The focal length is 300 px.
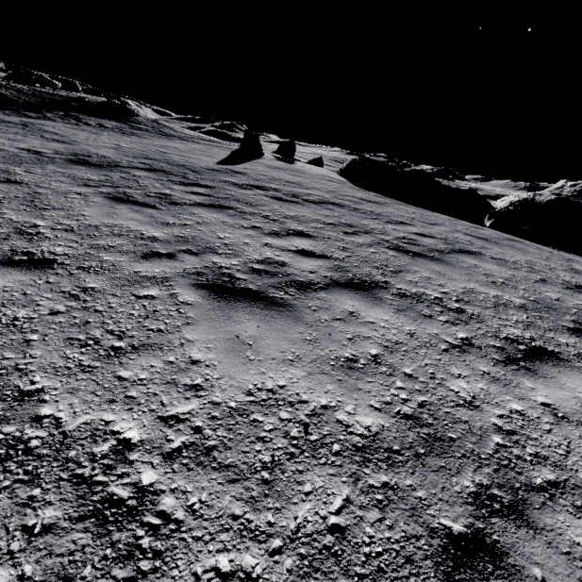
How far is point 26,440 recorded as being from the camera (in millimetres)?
1680

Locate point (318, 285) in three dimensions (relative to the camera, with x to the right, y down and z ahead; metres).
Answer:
(0.37, -0.08, 4.06)

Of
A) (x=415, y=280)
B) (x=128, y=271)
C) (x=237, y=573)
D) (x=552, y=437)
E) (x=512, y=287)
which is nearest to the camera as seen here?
(x=237, y=573)

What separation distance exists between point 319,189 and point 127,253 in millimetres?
8927

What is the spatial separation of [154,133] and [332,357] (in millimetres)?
21515

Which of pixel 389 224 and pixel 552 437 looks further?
pixel 389 224

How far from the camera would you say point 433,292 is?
4.49 meters

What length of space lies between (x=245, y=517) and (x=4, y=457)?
129 centimetres

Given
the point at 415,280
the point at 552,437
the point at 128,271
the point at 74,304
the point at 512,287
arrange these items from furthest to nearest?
the point at 512,287, the point at 415,280, the point at 128,271, the point at 74,304, the point at 552,437

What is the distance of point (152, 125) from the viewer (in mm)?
23198

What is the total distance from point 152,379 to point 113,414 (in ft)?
1.10

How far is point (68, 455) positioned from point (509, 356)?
3.93 m

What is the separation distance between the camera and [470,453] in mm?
2057

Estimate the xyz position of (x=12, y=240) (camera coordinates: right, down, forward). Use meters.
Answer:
(-3.47, -0.64, 3.79)

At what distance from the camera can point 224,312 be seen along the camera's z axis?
310cm

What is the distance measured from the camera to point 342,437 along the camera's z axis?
201 cm

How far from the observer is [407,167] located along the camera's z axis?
2082 cm

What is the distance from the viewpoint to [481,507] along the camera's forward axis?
174 cm

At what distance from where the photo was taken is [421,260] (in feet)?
18.9

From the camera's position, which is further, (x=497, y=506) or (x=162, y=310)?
(x=162, y=310)

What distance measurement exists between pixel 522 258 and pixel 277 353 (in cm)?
773

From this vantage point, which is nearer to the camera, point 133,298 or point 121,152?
point 133,298

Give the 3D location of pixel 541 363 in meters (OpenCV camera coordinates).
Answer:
(2.71, 0.78, 3.24)
